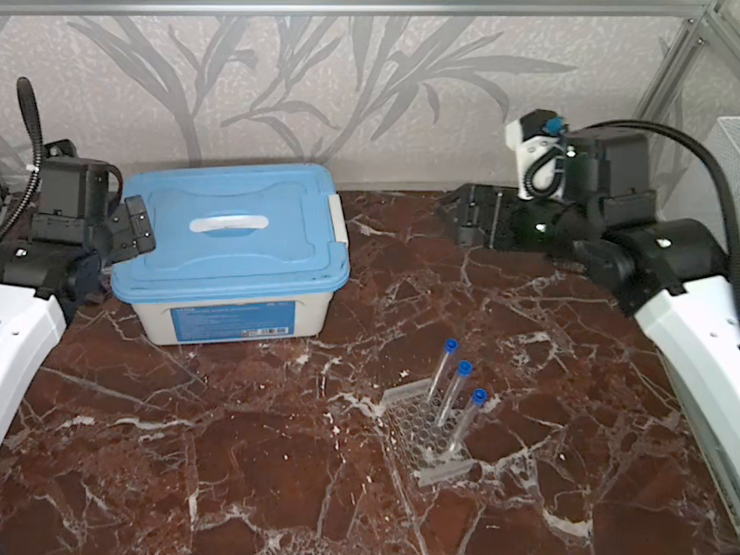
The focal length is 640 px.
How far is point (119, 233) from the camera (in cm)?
73.8
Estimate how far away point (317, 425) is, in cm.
93.6
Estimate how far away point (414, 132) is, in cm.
119.1
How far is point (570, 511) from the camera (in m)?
0.858
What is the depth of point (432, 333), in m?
1.035
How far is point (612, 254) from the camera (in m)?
0.517
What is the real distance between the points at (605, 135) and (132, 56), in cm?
75.3
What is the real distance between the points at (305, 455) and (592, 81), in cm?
79.7
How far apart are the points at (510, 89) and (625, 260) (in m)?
0.683
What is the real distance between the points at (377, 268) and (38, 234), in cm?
65.6
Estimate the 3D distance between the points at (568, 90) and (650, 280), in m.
0.725
